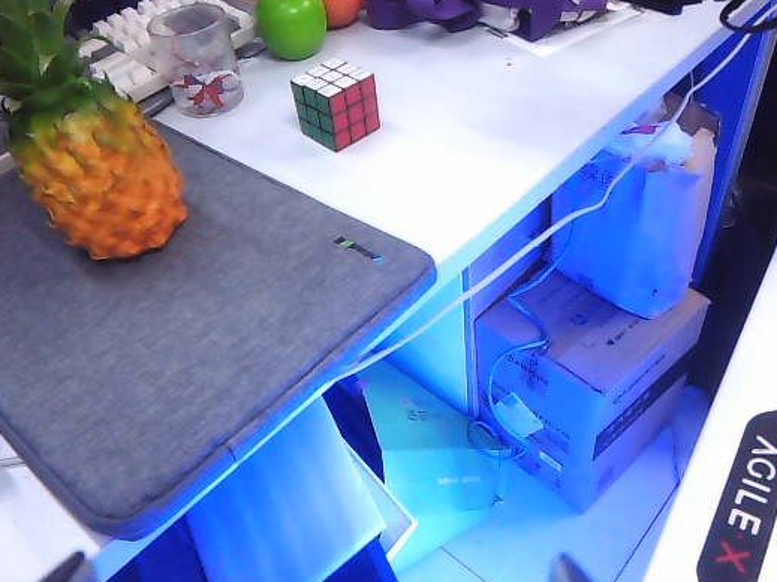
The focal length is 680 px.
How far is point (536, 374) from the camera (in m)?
1.031
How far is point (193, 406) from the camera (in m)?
0.408
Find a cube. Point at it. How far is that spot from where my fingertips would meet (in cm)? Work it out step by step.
Where the fingertips would meet: at (318, 562), depth ≈ 9.5 cm
Cube: at (334, 97), depth ≈ 61.4 cm
Forward = object depth - fingertip depth = 61.4 - 9.5 = 51.9 cm
Right of the fingertips ≈ -3.7 cm
Down from the fingertips ≈ -21.2 cm
Straight-line distance = √(forward² + right² + down²) = √(51.9² + (-3.7)² + (-21.2)²) = 56.2 cm
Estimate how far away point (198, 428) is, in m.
0.393
